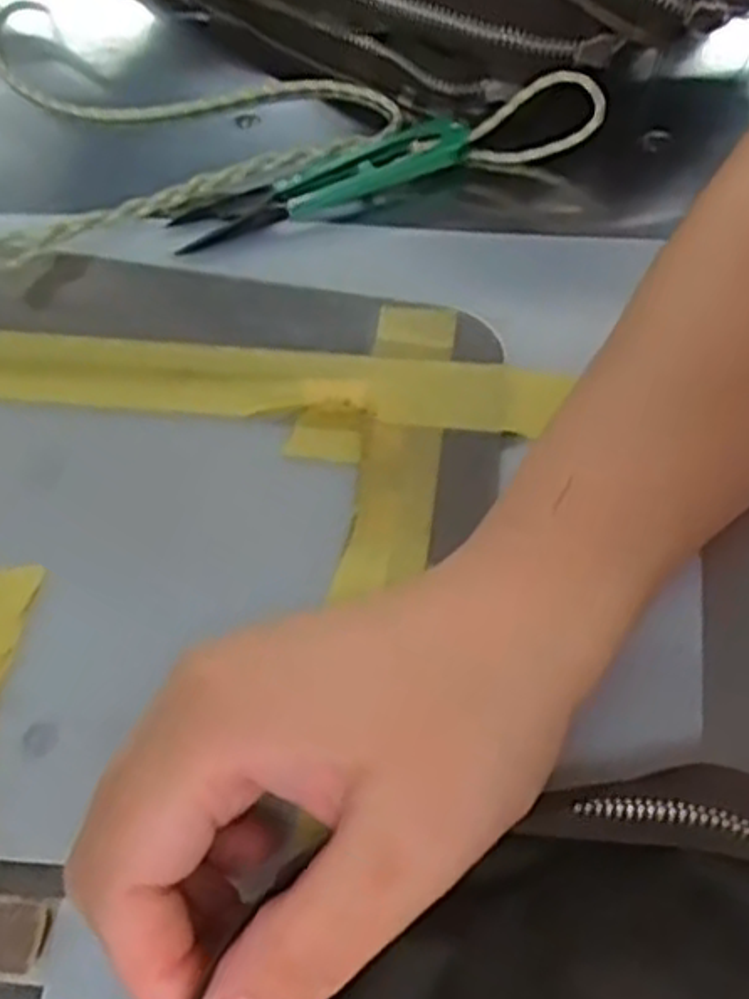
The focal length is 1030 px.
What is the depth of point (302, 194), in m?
0.346
